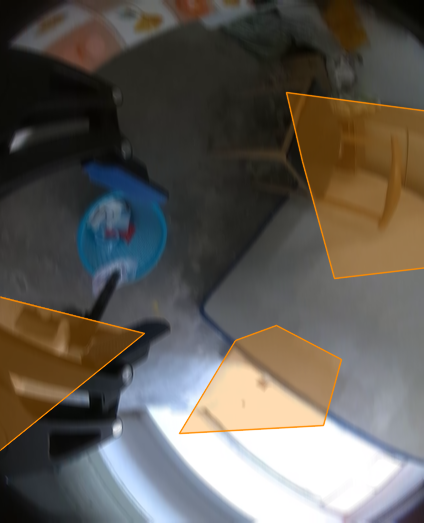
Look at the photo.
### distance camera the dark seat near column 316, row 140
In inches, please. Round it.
Approximately 21 inches

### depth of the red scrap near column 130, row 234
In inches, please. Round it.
Approximately 25 inches

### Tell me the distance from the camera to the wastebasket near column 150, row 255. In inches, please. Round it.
Approximately 23 inches

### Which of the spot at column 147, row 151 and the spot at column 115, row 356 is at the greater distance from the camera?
The spot at column 147, row 151

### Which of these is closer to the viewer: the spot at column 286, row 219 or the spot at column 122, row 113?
The spot at column 122, row 113

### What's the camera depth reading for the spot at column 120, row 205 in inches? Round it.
Approximately 22 inches

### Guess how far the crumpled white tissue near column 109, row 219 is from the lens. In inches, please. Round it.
Approximately 22 inches

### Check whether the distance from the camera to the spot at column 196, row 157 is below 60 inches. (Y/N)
Y

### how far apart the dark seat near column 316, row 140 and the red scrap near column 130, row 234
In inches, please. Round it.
Approximately 28 inches

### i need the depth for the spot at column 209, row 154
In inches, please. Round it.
Approximately 30 inches

